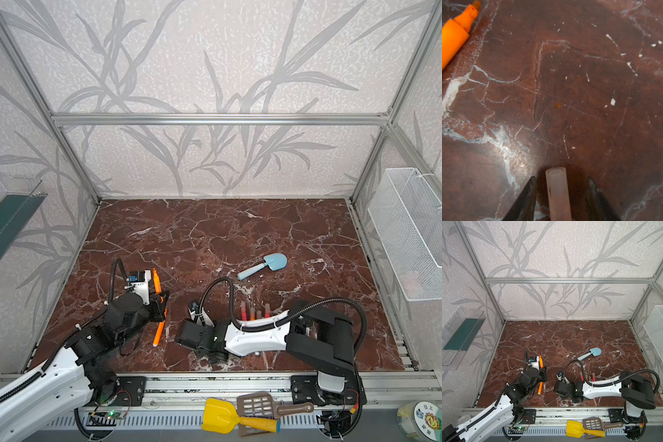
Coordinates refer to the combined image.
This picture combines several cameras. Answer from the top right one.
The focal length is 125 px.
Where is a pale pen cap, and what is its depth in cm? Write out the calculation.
Pixel: (557, 191)
Edges: (547, 196), (568, 193)
Span in the image = sqrt((568 - 547)^2 + (196 - 193)^2) = 21 px
Actual span: about 1.6 cm
Distance = focal length * actual span / span in the image = 125 * 1.6 / 21 = 9.5 cm
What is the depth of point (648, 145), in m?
0.101
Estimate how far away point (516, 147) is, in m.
0.104
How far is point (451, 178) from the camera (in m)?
0.104
